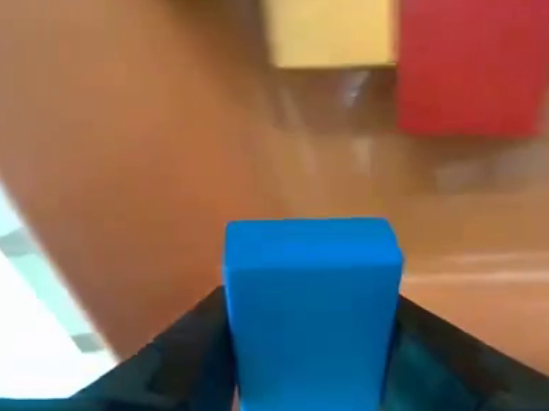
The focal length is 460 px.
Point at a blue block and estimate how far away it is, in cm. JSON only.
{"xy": [312, 268], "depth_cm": 7.8}
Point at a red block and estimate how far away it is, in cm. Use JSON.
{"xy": [478, 17], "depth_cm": 8.7}
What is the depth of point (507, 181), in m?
0.126
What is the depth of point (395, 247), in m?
0.080
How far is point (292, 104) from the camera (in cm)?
13.5
